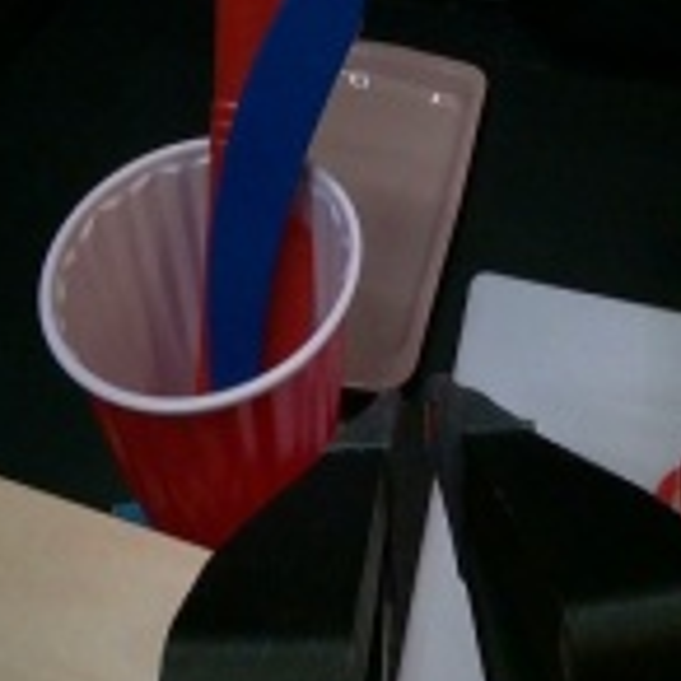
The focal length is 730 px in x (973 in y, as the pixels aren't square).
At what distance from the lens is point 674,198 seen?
378 millimetres

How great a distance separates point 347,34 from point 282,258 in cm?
6.1

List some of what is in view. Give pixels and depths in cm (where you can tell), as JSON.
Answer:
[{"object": "blue knife", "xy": [277, 156], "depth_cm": 23.0}, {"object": "red cup", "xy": [198, 338]}]

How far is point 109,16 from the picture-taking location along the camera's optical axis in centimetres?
53.2

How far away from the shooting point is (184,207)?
25.3cm

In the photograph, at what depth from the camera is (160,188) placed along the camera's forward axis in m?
0.248

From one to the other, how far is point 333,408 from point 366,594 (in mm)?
148

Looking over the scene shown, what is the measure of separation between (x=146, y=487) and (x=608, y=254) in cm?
24.9

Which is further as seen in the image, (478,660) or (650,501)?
(478,660)

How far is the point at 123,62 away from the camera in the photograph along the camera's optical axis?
1.633 ft

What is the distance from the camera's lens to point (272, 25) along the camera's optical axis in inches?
8.67

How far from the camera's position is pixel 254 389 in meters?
0.193

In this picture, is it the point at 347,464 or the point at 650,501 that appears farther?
the point at 347,464

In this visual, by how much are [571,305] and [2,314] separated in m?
0.281

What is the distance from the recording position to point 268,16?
0.755 feet

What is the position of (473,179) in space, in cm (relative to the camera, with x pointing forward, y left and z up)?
(40.1, -7.4, 6.7)

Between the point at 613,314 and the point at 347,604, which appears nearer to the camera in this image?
the point at 347,604

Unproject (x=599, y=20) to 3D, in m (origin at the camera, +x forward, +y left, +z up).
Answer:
(0.445, -0.165, 0.153)
